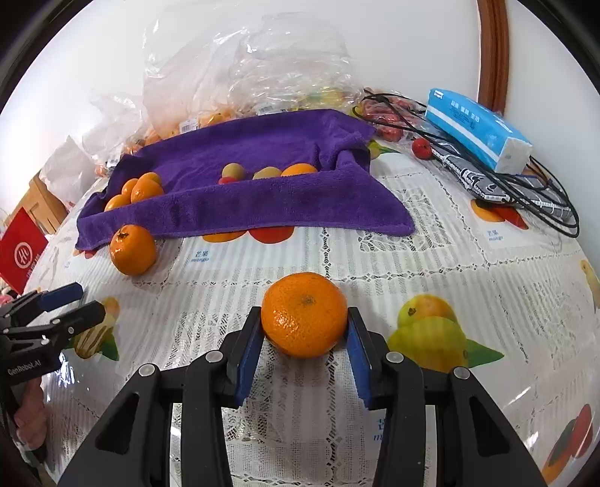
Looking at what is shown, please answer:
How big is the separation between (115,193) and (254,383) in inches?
12.39

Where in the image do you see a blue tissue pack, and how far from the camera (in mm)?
(480, 127), 187 mm

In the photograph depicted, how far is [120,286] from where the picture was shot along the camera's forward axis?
15.6cm

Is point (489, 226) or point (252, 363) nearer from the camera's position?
point (252, 363)

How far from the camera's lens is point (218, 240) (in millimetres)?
179

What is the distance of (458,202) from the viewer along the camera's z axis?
178 mm

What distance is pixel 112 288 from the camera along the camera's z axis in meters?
0.155

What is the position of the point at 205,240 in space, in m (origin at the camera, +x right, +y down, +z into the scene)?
(-0.082, -0.012, 0.181)

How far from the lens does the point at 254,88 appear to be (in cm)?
28.3

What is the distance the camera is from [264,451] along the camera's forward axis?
78mm

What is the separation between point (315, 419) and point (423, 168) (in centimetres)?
25.4

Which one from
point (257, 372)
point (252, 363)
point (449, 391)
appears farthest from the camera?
point (257, 372)

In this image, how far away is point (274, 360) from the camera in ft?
0.366

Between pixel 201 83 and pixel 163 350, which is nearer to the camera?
pixel 163 350

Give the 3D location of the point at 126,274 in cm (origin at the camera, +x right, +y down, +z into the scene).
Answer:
(-14.7, 1.6, 14.9)

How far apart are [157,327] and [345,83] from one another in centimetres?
33.4

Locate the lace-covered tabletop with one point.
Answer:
[431,262]

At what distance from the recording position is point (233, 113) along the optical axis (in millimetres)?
325

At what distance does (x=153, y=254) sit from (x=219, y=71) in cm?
31.5
